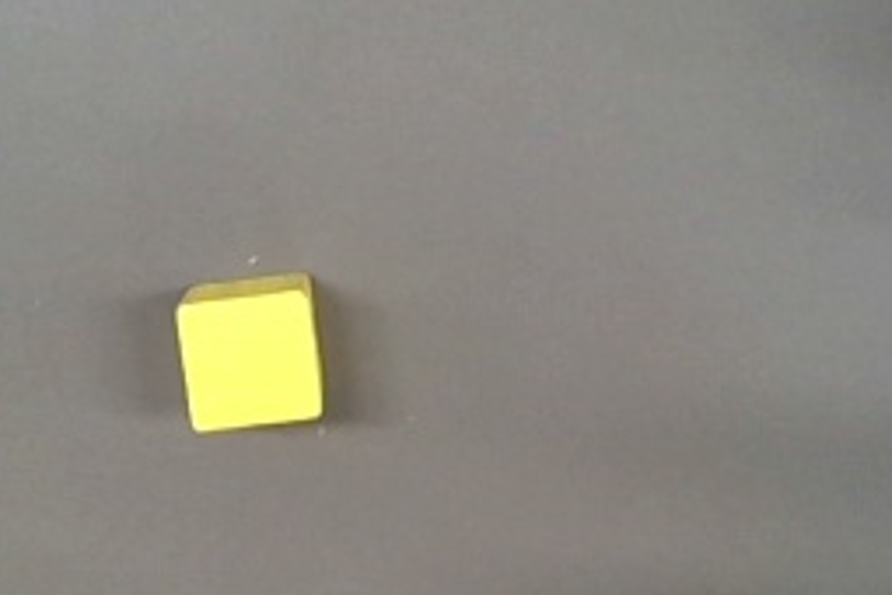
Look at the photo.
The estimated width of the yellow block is 0.05 m.
